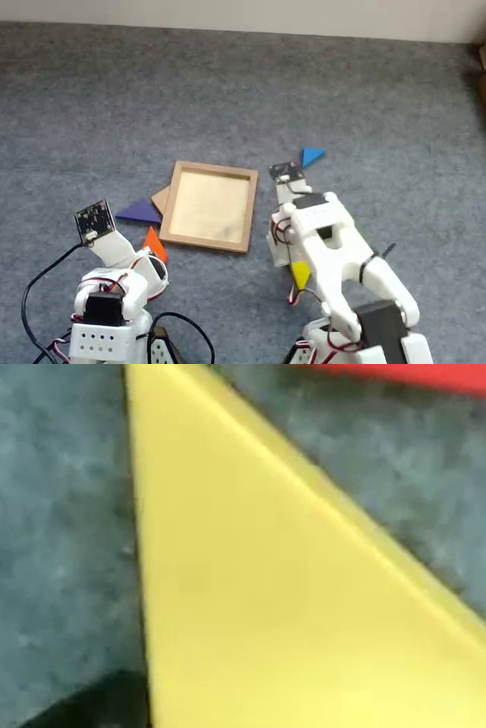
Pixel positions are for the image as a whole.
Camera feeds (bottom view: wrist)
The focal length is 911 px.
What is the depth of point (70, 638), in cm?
11.3
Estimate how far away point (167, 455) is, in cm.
9.3
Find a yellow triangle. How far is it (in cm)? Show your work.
Position in the image: (300, 651)
Edges: (146, 644), (481, 619)
Apparent size = √((481 − 146)² + (644 − 619)²) = 336 px
Actual size ≈ 3.9 cm
Distance = focal length × actual size ÷ apparent size = 911 × 3.9 ÷ 336 = 10.6 cm
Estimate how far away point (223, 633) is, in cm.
10.0
